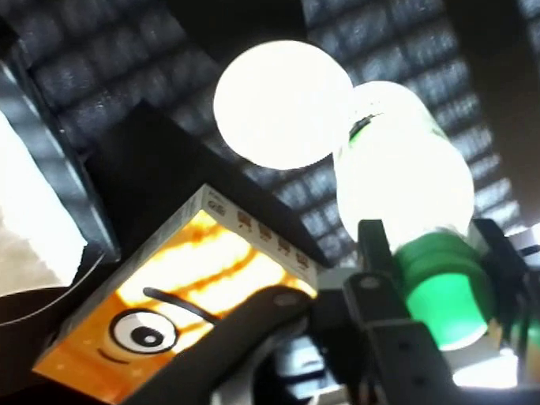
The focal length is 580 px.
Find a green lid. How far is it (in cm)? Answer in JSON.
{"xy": [447, 286], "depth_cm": 14.4}
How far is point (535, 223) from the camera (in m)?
0.678
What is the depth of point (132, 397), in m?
0.092
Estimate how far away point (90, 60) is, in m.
0.509
